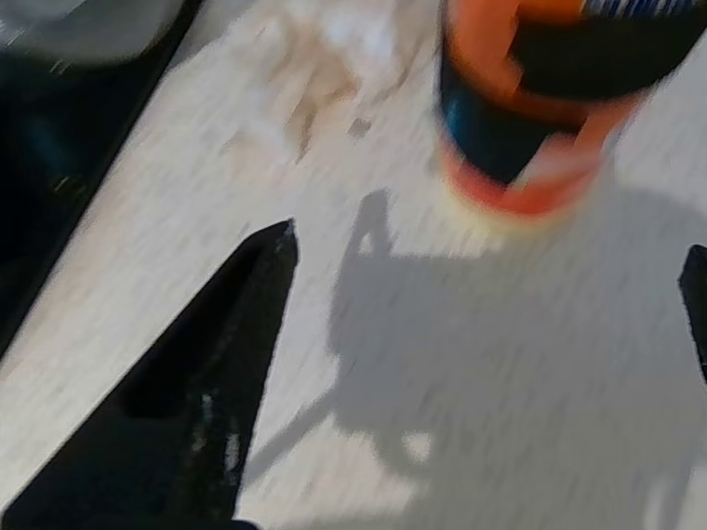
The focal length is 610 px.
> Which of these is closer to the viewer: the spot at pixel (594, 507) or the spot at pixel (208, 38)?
The spot at pixel (594, 507).
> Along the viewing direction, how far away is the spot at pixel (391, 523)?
20.7 cm.
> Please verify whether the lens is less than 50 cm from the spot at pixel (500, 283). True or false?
True.
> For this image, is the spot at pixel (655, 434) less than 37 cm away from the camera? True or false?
True.
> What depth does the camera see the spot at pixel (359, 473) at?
21.3 cm.
